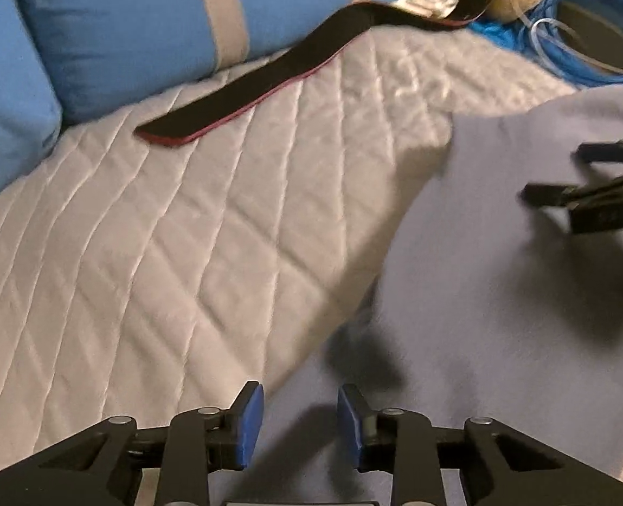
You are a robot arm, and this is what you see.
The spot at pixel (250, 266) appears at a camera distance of 25 cm.
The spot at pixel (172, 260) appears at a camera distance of 25 cm.
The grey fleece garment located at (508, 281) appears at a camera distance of 21 cm.
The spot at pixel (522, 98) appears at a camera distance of 41 cm.
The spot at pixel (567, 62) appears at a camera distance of 50 cm.
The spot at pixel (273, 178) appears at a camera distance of 31 cm.
